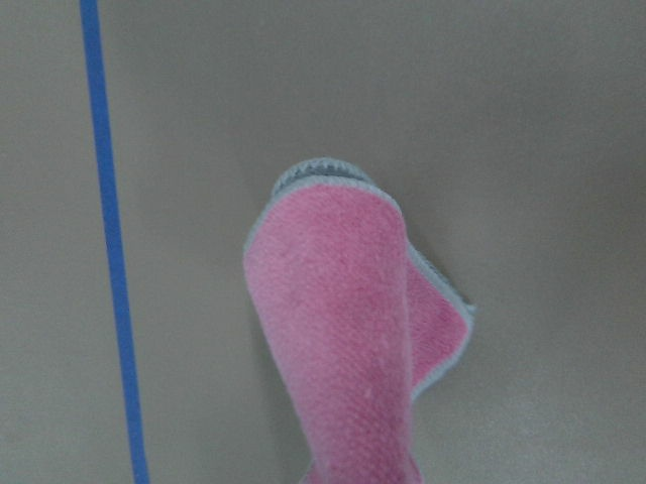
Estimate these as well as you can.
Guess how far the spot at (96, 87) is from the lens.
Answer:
9.3in
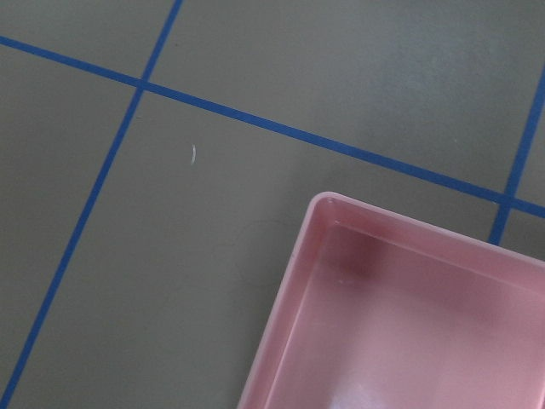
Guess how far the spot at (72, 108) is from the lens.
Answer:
18.3in
